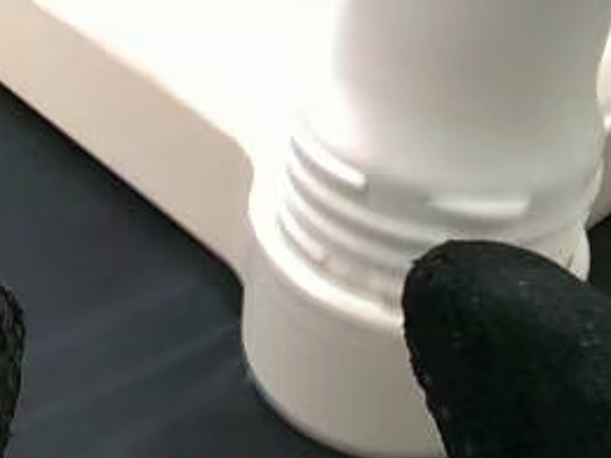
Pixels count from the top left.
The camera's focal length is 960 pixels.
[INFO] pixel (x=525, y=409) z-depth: 8 cm
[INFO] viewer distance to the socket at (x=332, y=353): 16 cm
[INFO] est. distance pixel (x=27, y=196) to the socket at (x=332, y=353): 9 cm
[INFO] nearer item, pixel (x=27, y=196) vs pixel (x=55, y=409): Pixel (x=55, y=409)
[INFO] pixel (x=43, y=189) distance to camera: 22 cm
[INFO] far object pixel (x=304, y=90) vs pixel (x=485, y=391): Pixel (x=304, y=90)
